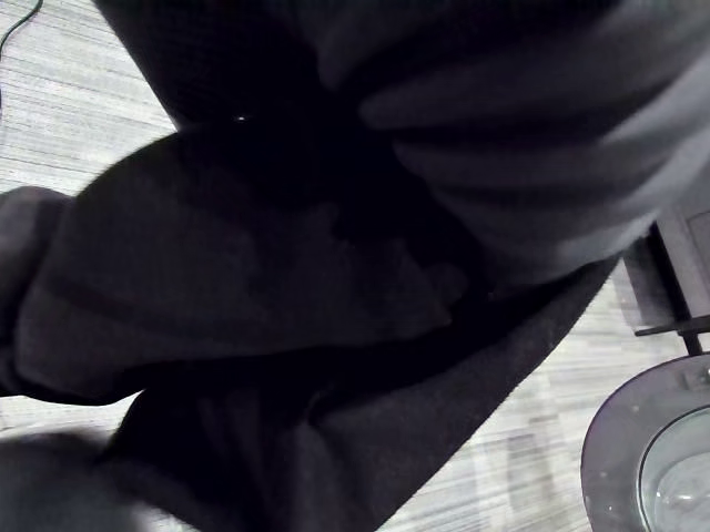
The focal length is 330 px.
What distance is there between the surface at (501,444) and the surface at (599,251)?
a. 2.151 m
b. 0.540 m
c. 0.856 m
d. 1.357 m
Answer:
c.
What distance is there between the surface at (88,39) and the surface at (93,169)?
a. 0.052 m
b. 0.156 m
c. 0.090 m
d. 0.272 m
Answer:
d.
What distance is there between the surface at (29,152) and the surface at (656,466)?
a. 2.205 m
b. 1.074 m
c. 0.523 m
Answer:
b.
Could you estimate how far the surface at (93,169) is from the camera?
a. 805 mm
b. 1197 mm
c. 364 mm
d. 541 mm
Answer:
d.
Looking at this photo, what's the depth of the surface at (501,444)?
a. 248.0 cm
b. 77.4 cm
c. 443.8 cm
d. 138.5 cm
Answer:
b.
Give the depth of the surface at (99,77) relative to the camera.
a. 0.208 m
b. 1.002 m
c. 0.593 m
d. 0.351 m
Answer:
c.
